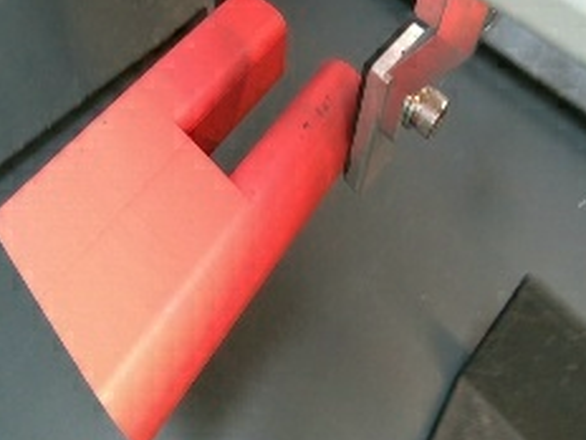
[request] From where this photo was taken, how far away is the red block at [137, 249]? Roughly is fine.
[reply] ~107 mm
